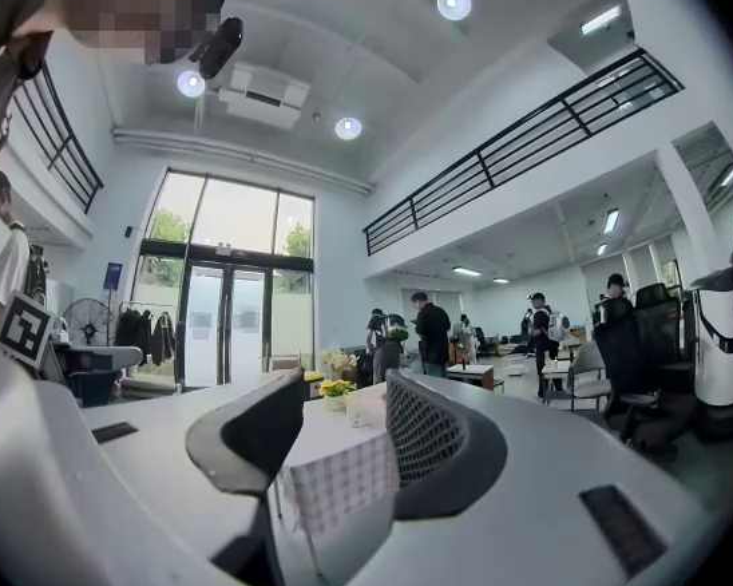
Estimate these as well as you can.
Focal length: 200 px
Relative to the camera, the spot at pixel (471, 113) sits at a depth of 2.5 metres.
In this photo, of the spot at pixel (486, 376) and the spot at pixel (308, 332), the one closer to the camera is the spot at pixel (486, 376).
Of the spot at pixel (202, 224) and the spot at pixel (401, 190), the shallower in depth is the spot at pixel (202, 224).
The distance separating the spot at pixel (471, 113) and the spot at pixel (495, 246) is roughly 2.6 metres.
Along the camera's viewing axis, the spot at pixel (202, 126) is 2.5 metres out.
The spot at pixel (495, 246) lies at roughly 3.8 metres from the camera.
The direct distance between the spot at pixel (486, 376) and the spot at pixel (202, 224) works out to 5.3 metres.
